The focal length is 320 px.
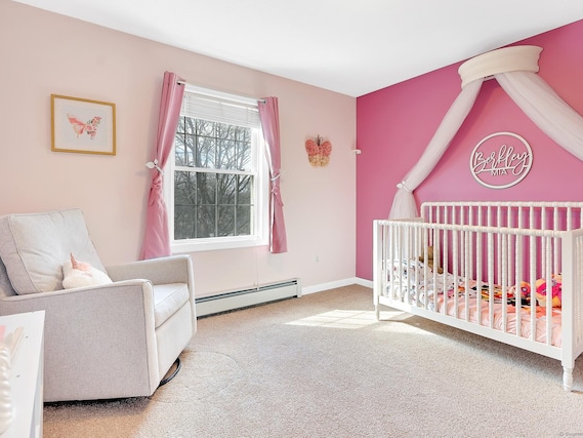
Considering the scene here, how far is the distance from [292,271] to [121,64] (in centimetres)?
247

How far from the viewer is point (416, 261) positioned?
2507mm

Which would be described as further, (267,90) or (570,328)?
(267,90)

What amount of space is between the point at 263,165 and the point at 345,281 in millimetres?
1787

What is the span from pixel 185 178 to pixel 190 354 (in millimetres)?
1518

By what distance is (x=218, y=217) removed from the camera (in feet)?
10.3

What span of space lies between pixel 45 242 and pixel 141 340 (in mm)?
781

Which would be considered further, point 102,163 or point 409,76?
point 409,76

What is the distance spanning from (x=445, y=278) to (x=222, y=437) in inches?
73.9

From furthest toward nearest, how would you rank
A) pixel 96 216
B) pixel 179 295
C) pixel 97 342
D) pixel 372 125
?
pixel 372 125
pixel 96 216
pixel 179 295
pixel 97 342

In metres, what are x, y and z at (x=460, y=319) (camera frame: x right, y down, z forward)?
(1.19, 0.70, 2.27)

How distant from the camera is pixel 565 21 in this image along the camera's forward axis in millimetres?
2347

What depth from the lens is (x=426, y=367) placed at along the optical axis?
2.02m

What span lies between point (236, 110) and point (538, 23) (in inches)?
98.0

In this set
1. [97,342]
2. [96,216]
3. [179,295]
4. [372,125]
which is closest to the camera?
[97,342]

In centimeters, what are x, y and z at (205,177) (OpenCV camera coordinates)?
(-82, -39, 306)

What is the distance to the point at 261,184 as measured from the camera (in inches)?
130

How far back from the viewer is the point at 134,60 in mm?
2567

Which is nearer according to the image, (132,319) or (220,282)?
(132,319)

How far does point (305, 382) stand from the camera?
185 centimetres

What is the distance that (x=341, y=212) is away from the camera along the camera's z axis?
399 centimetres

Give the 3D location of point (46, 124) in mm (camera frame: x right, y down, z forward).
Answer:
(-1725, -664, 2251)

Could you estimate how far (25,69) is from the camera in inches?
85.4
